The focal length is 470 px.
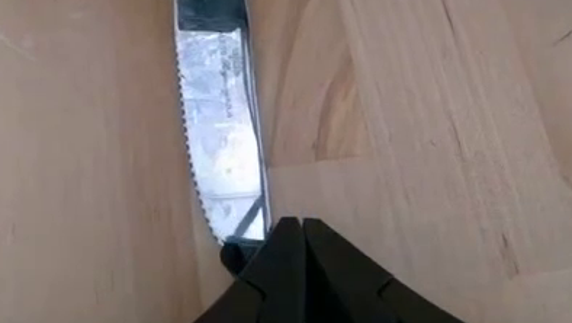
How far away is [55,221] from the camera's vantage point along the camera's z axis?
12.2 cm

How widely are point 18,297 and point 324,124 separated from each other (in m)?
0.094

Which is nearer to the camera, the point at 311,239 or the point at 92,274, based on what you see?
the point at 311,239

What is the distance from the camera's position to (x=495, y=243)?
0.132 meters

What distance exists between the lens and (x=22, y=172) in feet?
0.407

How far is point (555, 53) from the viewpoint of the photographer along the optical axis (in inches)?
5.79

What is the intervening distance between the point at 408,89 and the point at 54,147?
10.2 centimetres

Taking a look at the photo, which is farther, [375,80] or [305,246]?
[375,80]

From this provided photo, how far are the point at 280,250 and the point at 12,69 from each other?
9.9 centimetres

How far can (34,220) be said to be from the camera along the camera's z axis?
0.122m

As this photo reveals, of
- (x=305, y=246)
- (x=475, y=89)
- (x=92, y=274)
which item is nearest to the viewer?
(x=305, y=246)

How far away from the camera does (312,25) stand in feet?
0.465

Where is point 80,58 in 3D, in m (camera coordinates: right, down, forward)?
(-0.060, -0.030, 0.133)

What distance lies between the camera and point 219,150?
126 millimetres

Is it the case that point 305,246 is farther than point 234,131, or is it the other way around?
point 234,131

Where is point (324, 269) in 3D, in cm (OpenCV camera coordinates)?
(0.6, 1.8, 7.9)

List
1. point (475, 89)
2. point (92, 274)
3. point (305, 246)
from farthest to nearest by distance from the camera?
point (475, 89)
point (92, 274)
point (305, 246)

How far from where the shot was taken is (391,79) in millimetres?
140

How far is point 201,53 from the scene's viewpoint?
0.132 metres

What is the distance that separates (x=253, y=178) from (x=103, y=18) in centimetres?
6.6

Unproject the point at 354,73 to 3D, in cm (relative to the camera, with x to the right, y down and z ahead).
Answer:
(2.0, -2.6, 14.0)

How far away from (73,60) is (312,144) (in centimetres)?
7.3

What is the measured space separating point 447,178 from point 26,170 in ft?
0.383
